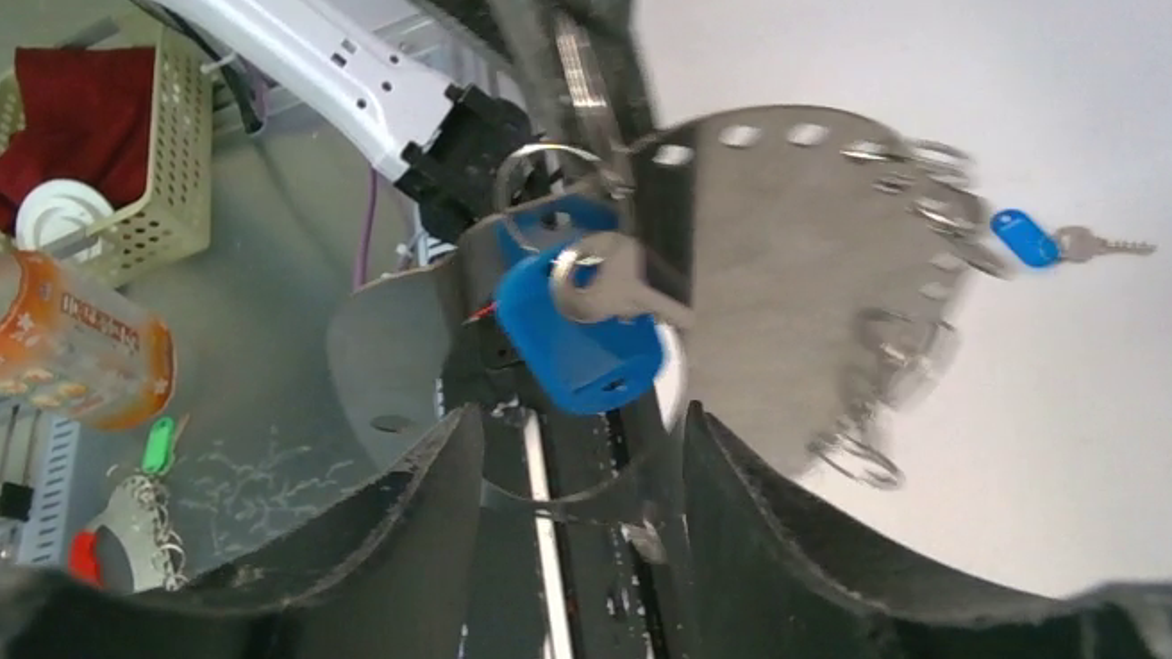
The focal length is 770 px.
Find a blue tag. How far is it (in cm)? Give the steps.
Position in the image: (1015, 229)
Opposite edges: (1000, 213), (1052, 265)
Apparent size = √((1052 - 1000)² + (265 - 213)²) = 74 px
Physical size ≈ 4.6 cm
Distance = focal length · physical size / apparent size = 770 · 4.6 / 74 = 47.9 cm
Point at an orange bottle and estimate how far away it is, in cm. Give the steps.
Position in the image: (49, 340)
Opposite edges: (3, 392), (55, 259)
Apparent size = √((55 - 3)² + (392 - 259)²) = 143 px
Physical size ≈ 10.1 cm
Distance = focal length · physical size / apparent size = 770 · 10.1 / 143 = 54.4 cm
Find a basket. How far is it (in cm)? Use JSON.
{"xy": [154, 233], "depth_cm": 67.1}
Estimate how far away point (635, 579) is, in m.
0.47
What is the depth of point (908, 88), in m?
0.56
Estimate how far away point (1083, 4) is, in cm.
54.5
